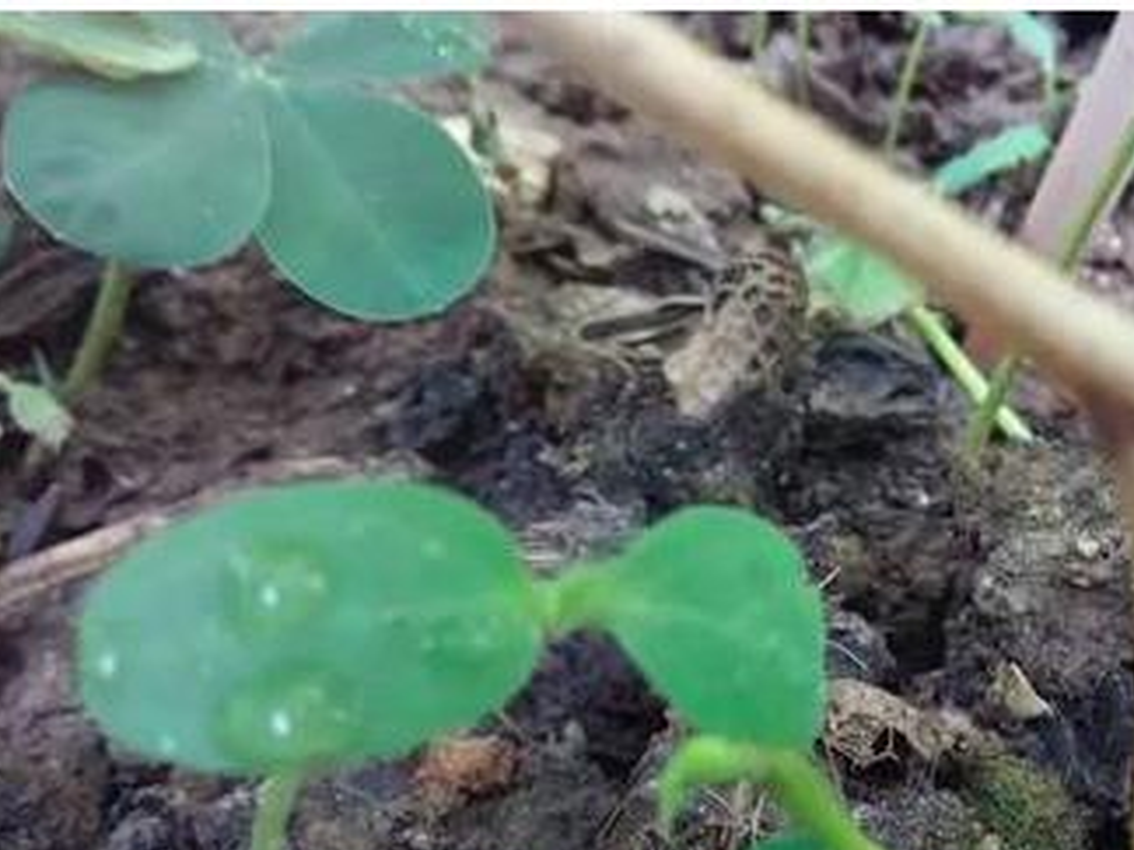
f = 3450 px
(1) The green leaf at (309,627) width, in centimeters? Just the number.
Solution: 2.1
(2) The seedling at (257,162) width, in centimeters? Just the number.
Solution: 4.7
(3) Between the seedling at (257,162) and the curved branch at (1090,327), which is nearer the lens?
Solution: curved branch
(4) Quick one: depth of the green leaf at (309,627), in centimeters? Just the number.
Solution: 25.6
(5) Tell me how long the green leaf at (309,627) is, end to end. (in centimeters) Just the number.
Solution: 3.4
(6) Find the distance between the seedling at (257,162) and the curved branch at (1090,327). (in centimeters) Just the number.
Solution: 11.6
